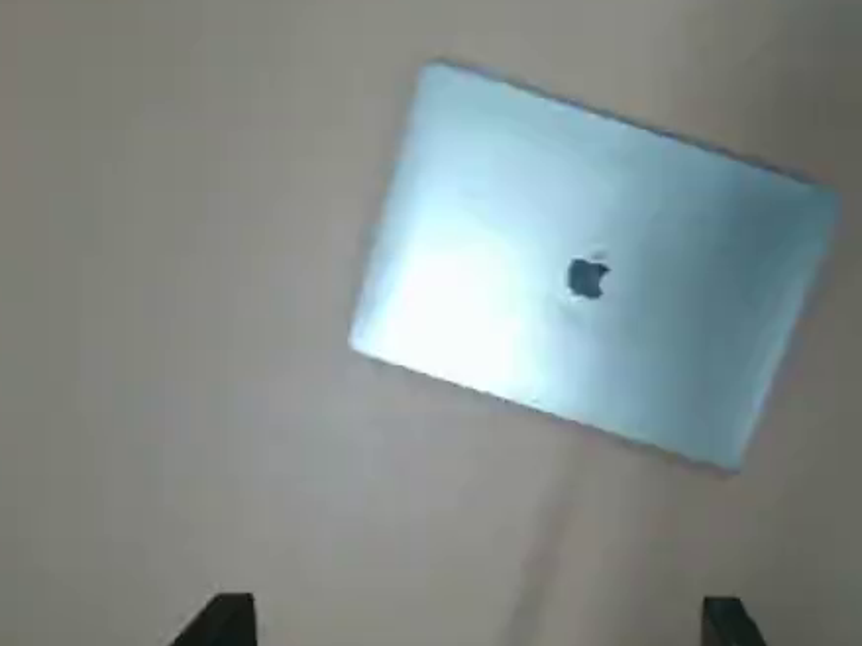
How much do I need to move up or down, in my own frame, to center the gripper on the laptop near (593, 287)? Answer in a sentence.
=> In the gripper's frame, the laptop near (593, 287) sits relative to its pointing line, up or down, at 5.2 centimetres up.
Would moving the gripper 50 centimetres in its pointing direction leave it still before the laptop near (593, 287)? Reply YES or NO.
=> NO.
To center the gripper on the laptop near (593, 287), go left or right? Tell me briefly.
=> The laptop near (593, 287) is positioned to the gripper's right.
